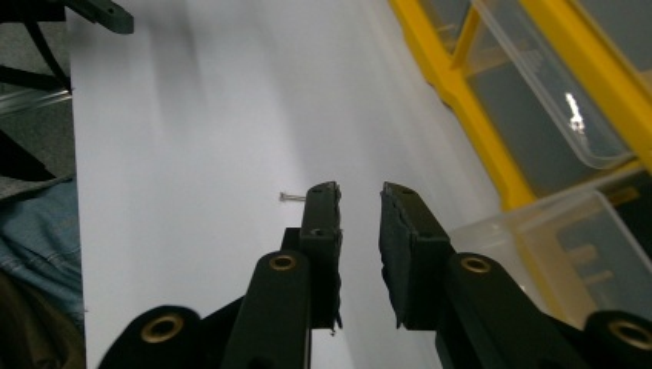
the spot at x=459, y=33 depth (from camera): 238 mm
farther target (the spot at x=100, y=219, the spot at x=540, y=172): The spot at x=100, y=219
the spot at x=512, y=243 compared to the spot at x=42, y=171, nearer: The spot at x=512, y=243
nearer the camera, the spot at x=480, y=152 or the spot at x=554, y=268: The spot at x=554, y=268
the spot at x=554, y=268 / the spot at x=540, y=172 distance: 56 mm
